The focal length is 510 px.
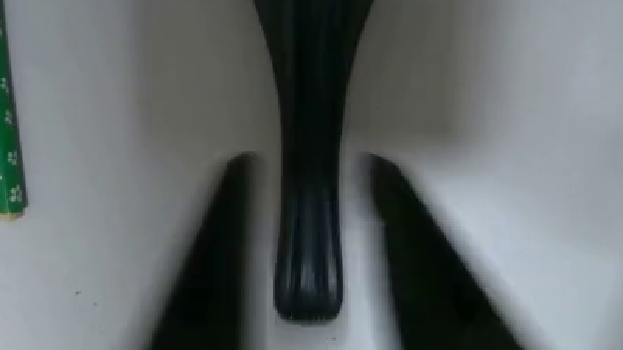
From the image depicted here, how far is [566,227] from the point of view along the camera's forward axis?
175 millimetres

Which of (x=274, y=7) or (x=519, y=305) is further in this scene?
(x=519, y=305)

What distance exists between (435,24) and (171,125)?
86 mm

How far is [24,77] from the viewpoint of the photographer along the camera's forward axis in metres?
0.152

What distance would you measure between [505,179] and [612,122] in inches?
1.42

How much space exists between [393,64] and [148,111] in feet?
0.253

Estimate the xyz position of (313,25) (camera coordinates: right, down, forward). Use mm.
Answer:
(0, -37, 126)

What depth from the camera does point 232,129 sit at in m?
0.160

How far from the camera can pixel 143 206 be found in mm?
166

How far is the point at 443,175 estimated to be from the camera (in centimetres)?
16.8

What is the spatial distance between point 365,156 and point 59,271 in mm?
112

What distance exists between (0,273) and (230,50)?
0.368ft

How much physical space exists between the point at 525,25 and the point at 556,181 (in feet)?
0.167

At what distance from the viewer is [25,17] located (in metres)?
0.147

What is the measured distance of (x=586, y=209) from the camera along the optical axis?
6.83 inches

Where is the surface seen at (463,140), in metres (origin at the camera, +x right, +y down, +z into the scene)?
(0.048, -0.011, 0.165)

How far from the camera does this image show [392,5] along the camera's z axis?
150mm

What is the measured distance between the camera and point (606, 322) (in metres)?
0.185

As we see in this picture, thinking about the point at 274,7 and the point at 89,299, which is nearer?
the point at 274,7

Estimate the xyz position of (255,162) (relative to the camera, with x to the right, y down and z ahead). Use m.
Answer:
(-0.018, -0.004, 0.161)

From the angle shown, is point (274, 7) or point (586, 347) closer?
point (274, 7)
